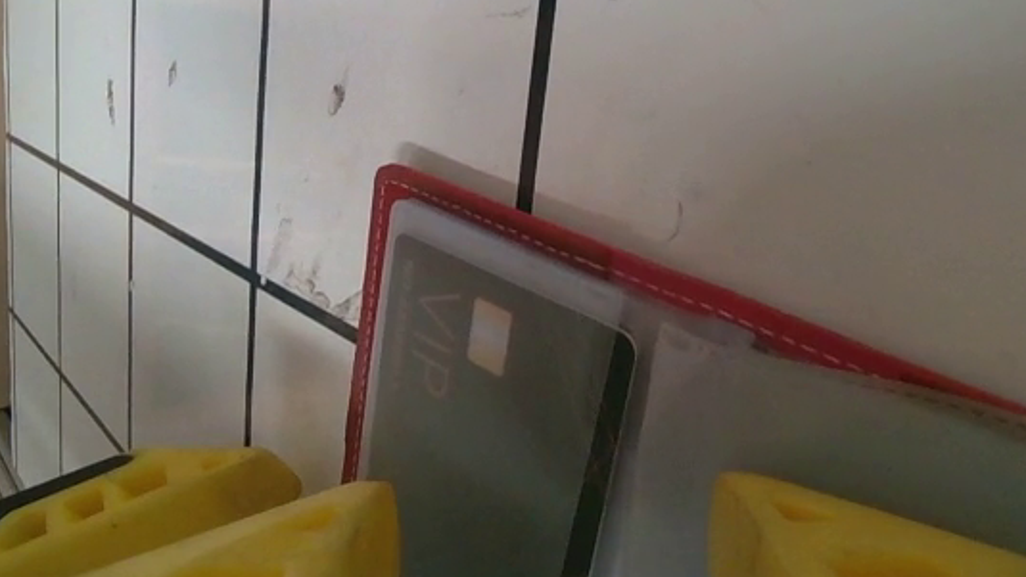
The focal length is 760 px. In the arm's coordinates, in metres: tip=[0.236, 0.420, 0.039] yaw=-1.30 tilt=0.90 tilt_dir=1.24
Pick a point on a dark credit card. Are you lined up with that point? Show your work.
Dark credit card: pixel (499, 393)
Spot straight below the gripper: (642, 483)
Offset right in the image ≈ -0.029 m
Offset up in the image ≈ 0.009 m
Image right, in the arm's axes = (cos(yaw), sin(yaw)) = (cos(-1.30), sin(-1.30)) = (0.267, -0.964)
Image up, in the arm's axes = (-sin(yaw), cos(yaw)) = (0.964, 0.267)
Move = offset right × image right + offset up × image up = -0.029 × (0.267, -0.964) + 0.009 × (0.964, 0.267) = (0.001, 0.030) m
New position = tip + move = (0.236, 0.420) + (0.001, 0.030) = (0.237, 0.450) m
Length of the move = √(0.001² + 0.030²) = 0.030 m
Lined up (within 0.02 m)? 0.030 ≥ 0.02, so no
